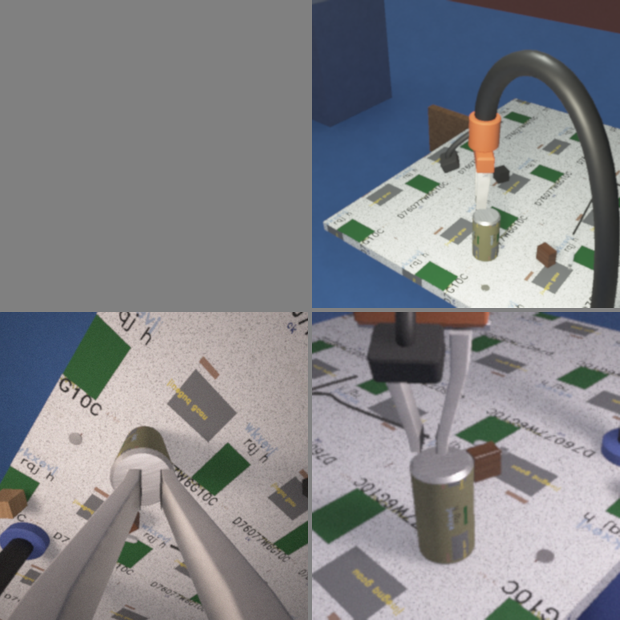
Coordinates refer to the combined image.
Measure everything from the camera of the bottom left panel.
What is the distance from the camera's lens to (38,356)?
86.6cm

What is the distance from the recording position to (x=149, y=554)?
0.379 meters

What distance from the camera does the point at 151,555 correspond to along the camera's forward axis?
38.1cm

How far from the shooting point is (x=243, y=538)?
369 millimetres

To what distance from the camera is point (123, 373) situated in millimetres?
221

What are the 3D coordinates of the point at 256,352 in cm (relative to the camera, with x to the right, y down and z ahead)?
(14.4, -15.9, 21.8)

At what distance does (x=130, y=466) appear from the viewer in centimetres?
14.9

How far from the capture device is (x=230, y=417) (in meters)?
0.254

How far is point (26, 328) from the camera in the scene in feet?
2.658

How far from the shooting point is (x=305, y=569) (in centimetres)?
42.4
